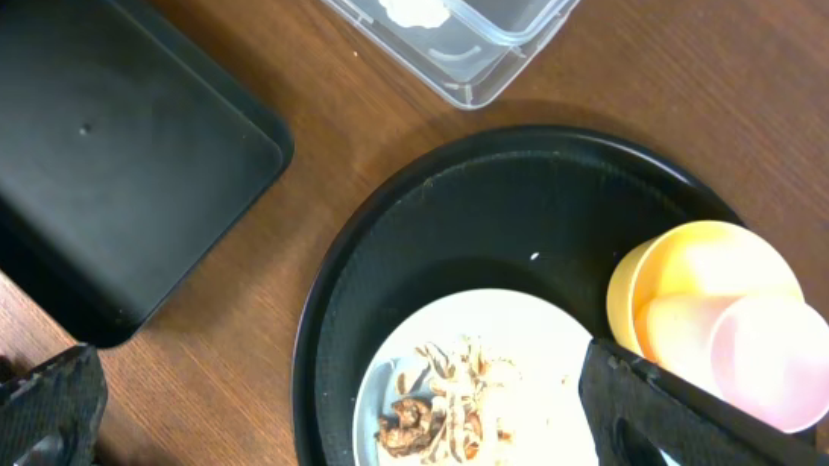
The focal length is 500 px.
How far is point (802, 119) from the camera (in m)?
0.397
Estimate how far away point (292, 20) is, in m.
0.376
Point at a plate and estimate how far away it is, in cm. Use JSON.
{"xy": [520, 327], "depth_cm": 34.5}
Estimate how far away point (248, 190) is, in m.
0.352
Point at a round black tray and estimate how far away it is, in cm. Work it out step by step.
Position in the image: (520, 208)
Endpoints: (295, 356), (676, 167)
Span in pixels = √((676 − 295)² + (356 − 167)²) = 425 px
Physical span ≈ 30.9 cm
Depth = focal length × physical span ÷ span in pixels = 500 × 30.9 ÷ 425 = 36.4 cm
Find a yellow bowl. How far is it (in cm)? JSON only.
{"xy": [708, 258], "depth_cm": 33.9}
